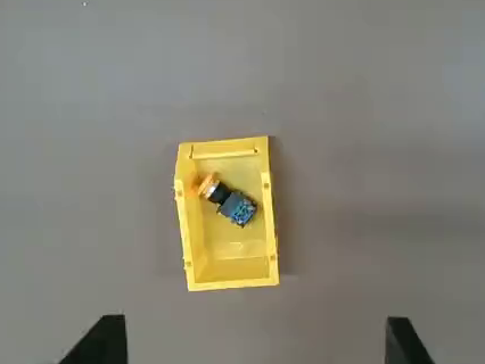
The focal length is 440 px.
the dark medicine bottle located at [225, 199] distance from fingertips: 43 centimetres
